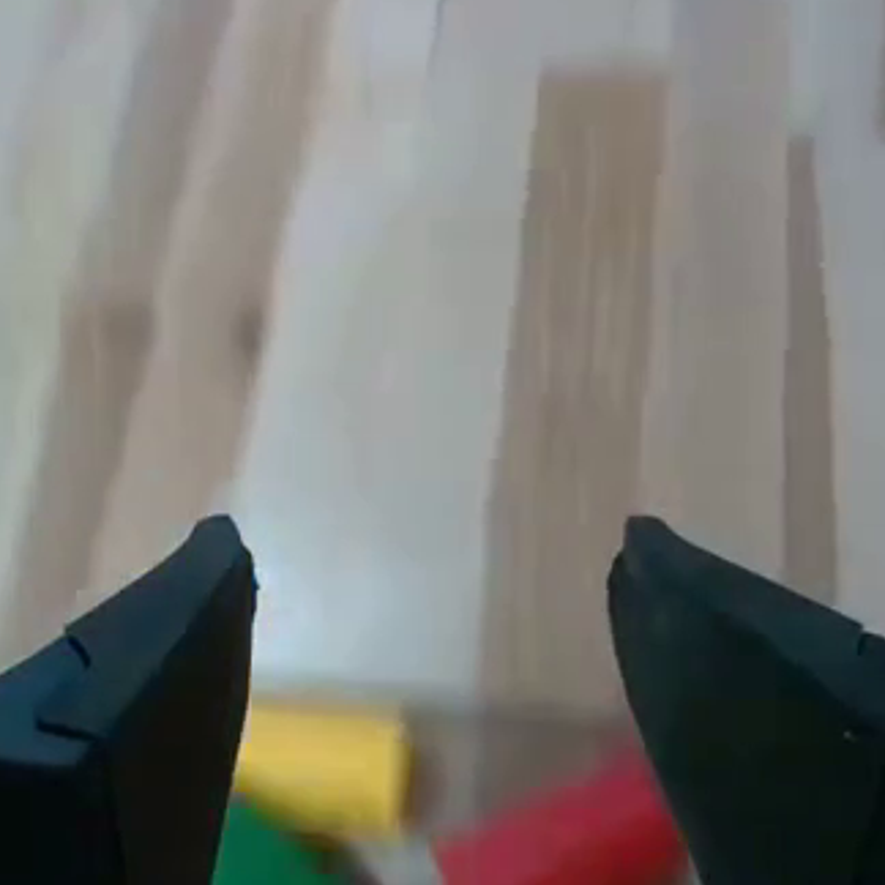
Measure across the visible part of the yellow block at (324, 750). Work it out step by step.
Actual size ≈ 3.5 cm
Opposite edges: (320, 833), (327, 702)
Size in the image = √((327 − 320)² + (833 − 702)²) = 131 px
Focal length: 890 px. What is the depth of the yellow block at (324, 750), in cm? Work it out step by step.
Distance = focal length × actual size ÷ size in the image = 890 × 3.5 ÷ 131 = 23.8 cm
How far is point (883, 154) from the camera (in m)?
0.303
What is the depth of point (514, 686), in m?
0.269
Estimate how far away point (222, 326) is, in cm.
32.2
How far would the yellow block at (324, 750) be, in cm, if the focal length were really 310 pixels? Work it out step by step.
Distance = focal length × actual size ÷ size in the image = 310 × 3.5 ÷ 131 = 8.3 cm
